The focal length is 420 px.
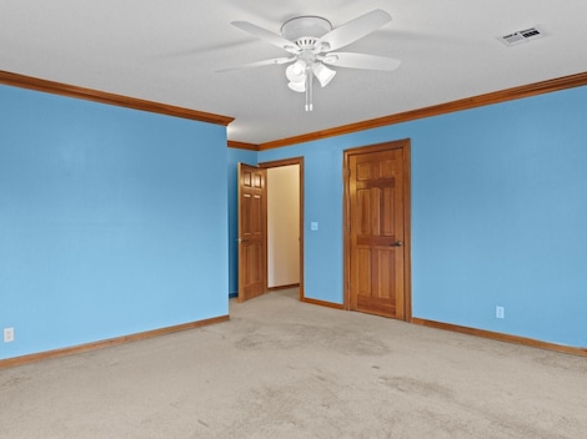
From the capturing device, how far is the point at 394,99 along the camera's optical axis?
14.6 feet

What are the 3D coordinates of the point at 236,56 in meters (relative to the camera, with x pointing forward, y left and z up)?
(3.17, 0.43, 1.23)

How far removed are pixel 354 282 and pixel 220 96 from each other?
116 inches

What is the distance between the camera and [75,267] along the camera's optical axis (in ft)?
12.6

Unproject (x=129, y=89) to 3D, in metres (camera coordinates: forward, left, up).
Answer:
(3.90, 1.56, 1.24)

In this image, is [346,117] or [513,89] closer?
[513,89]

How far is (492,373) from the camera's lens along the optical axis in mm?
3395

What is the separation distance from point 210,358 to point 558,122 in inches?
149

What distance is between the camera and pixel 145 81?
12.2 ft

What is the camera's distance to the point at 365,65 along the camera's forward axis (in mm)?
2711

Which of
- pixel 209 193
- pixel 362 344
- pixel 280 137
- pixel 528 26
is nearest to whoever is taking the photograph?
pixel 528 26

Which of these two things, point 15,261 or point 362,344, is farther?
point 362,344

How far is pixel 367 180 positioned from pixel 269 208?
2.28 m

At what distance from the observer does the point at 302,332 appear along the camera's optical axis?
14.9ft

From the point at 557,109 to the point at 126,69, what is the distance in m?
3.82

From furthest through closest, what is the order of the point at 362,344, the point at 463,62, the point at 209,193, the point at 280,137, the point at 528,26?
the point at 280,137 → the point at 209,193 → the point at 362,344 → the point at 463,62 → the point at 528,26

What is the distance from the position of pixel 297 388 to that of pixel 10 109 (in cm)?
328

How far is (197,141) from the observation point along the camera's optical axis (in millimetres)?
4793

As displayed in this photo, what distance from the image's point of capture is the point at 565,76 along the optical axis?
385 cm

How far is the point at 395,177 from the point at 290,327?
2184 millimetres

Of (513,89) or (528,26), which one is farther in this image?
(513,89)

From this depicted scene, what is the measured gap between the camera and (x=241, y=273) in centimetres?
618

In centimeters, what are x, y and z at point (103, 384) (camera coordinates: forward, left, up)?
(304, 142, -123)
